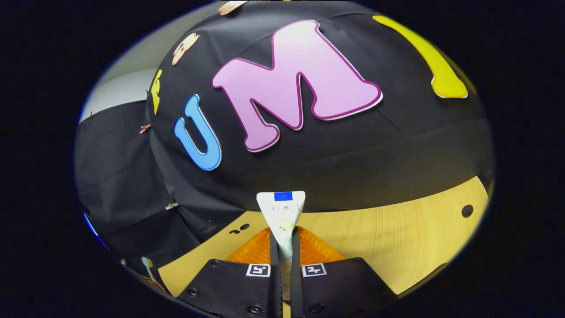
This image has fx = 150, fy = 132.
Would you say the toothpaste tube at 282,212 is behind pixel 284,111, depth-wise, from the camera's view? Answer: nope
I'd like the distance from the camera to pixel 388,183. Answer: 292 mm
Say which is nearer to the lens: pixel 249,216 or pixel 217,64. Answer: pixel 217,64
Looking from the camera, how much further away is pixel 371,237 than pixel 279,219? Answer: 141 mm
